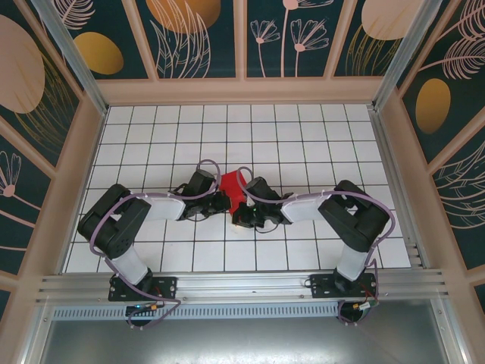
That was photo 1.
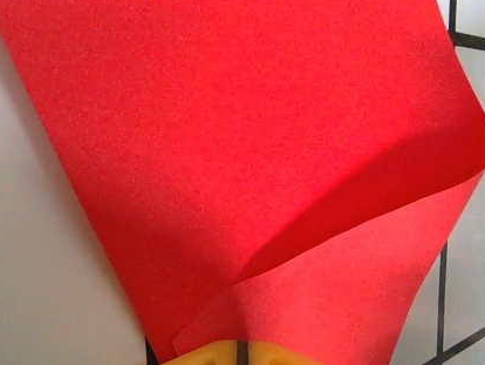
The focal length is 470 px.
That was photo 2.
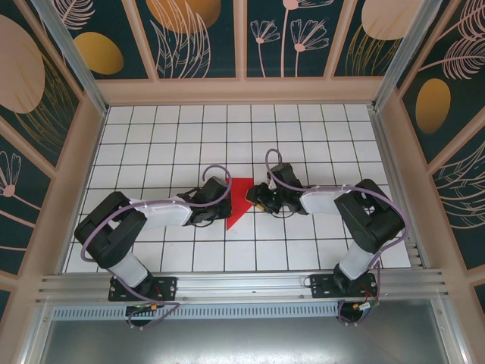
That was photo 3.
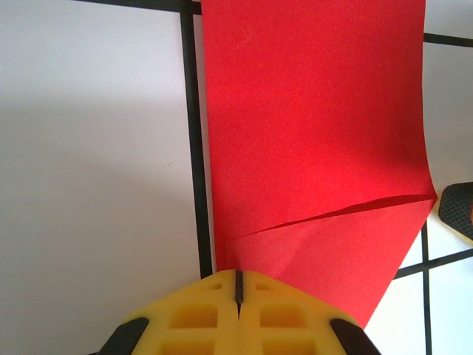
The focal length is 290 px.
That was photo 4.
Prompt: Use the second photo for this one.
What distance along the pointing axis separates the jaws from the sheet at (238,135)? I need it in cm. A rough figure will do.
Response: 2 centimeters more.

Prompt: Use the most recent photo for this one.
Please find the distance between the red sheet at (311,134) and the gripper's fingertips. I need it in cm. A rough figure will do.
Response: That's about 6 centimeters.

